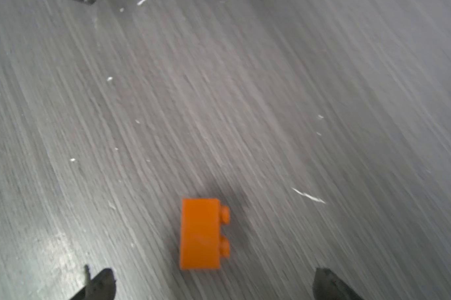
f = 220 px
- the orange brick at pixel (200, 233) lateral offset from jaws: Left 0.012 metres.
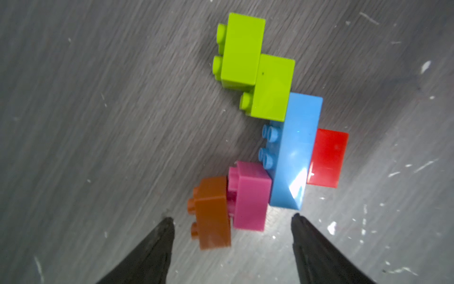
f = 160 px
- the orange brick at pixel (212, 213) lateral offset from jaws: Left 0.010 metres.
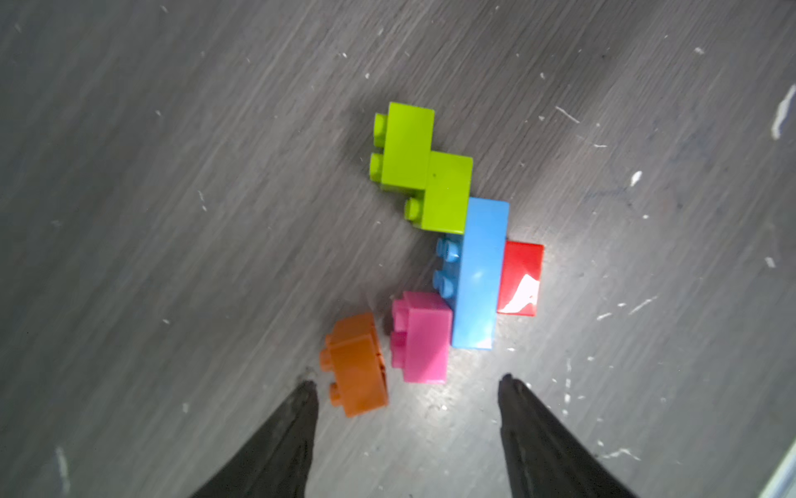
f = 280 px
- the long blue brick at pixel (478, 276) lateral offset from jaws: Right 0.033 metres.
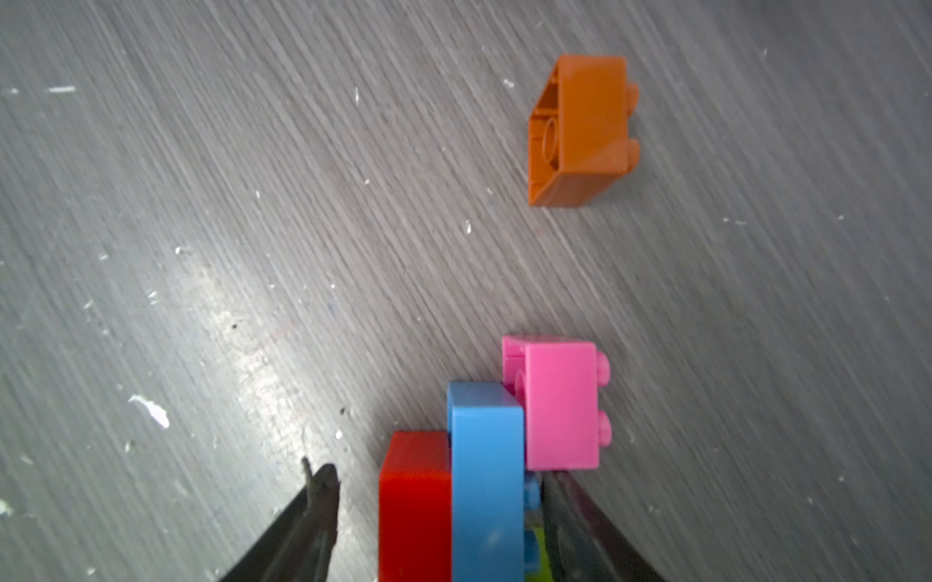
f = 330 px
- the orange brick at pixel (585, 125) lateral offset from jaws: Right 0.037 metres.
